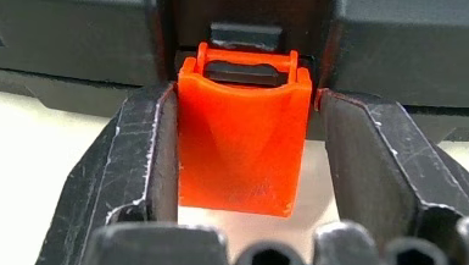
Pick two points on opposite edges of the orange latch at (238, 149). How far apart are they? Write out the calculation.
True size ≈ 3.8 cm
Opposite edges: (233, 209), (248, 53)
Apparent size = √((248 - 233)² + (209 - 53)²) = 157 px
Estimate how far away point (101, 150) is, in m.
0.074
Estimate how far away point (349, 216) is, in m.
0.088
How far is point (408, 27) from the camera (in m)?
0.094
